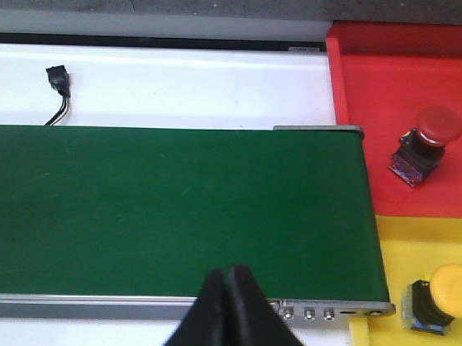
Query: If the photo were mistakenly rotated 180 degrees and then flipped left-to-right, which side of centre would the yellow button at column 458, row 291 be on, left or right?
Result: right
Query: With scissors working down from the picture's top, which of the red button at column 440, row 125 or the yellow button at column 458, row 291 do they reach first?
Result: the red button
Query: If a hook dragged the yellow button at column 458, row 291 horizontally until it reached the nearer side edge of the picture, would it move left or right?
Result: right
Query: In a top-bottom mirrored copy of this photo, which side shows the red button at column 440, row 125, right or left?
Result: right
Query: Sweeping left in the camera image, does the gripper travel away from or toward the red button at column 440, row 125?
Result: away from
